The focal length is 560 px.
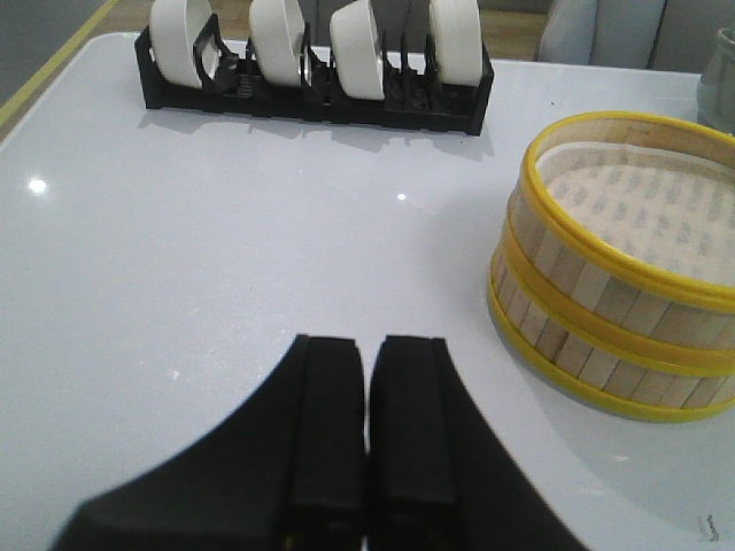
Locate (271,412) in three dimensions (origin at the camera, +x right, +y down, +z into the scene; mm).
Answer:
(-15, 25, 87)

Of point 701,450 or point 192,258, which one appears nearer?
point 701,450

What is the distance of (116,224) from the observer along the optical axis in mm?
515

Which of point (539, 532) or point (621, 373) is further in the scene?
point (621, 373)

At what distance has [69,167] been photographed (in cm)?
57.3

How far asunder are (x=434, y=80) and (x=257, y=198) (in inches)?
11.32

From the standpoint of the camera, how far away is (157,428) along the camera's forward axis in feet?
1.221

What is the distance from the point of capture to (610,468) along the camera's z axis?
37.8cm

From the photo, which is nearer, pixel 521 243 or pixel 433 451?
pixel 433 451

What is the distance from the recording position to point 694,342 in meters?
0.351

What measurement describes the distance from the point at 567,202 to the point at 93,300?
0.379 meters

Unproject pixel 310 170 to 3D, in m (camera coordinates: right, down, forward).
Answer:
(-0.062, -0.086, 0.606)

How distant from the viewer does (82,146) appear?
600 mm

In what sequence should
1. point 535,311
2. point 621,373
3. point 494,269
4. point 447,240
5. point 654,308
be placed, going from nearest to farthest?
point 654,308 < point 621,373 < point 535,311 < point 494,269 < point 447,240

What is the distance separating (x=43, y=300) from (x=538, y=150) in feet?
1.301

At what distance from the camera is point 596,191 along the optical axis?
1.481 ft

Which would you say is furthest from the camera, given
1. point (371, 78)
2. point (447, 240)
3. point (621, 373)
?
point (371, 78)

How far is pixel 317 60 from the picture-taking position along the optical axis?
73.8cm

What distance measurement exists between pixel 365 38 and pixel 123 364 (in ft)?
1.378

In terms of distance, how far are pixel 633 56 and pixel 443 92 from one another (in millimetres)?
486

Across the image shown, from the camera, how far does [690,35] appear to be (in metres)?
0.976

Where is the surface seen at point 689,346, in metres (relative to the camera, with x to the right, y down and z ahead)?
(0.200, 0.060, 0.354)

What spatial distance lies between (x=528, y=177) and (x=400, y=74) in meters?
0.391
